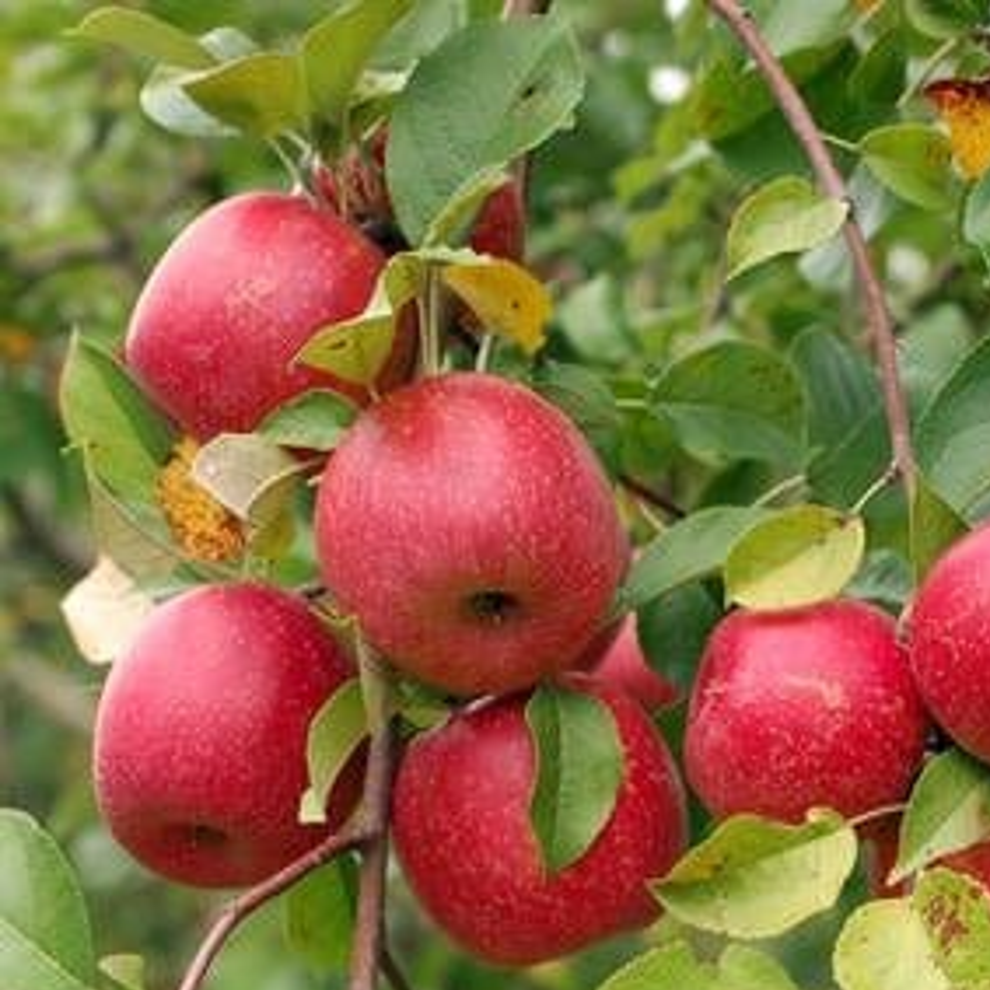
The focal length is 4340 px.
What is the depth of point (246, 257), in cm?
117.0
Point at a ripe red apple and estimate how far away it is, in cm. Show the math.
Position in the image: (470, 533)
Edges: (390, 397), (550, 669)
Apparent span = √((550 - 390)² + (669 - 397)²) = 316 px
Actual span ≈ 8.2 cm
Depth = focal length · actual span / apparent span = 4340 · 8.2 / 316 = 112.6 cm
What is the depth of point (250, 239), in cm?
117.4
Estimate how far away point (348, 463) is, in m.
1.12
